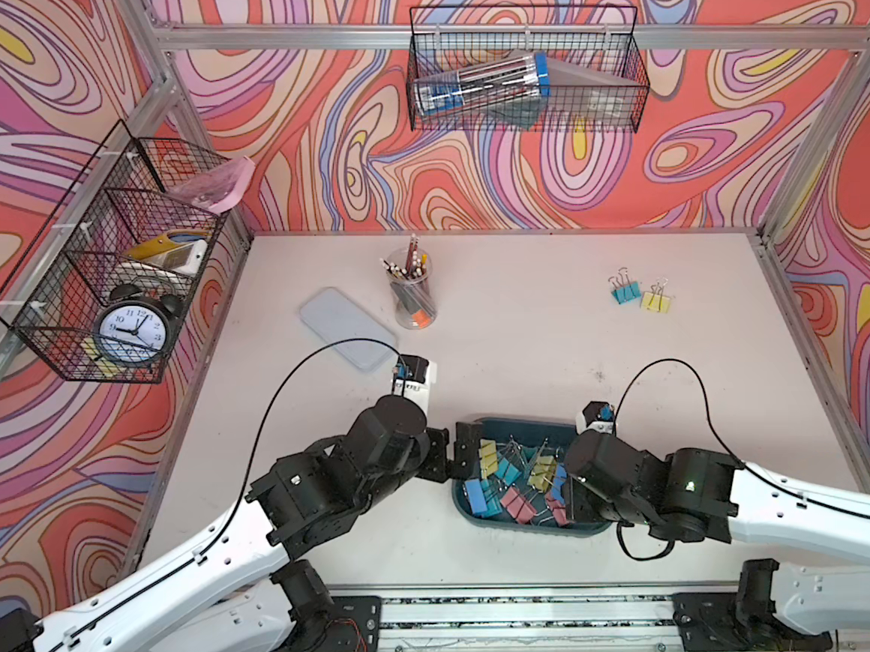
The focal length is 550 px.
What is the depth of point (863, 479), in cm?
90.6
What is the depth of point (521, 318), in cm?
108.2
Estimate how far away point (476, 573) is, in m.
0.800
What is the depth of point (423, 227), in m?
1.257
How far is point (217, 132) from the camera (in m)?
1.058
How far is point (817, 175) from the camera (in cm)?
110.0
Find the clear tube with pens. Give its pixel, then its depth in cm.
(516, 80), 79.7 cm
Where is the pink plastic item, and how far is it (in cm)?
(218, 189), 78.6 cm
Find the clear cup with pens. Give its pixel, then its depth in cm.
(408, 274), 94.8 cm
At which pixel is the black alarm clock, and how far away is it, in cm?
(134, 331), 68.7 cm
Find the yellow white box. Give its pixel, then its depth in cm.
(184, 251), 75.6 cm
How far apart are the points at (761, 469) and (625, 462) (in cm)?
12.9
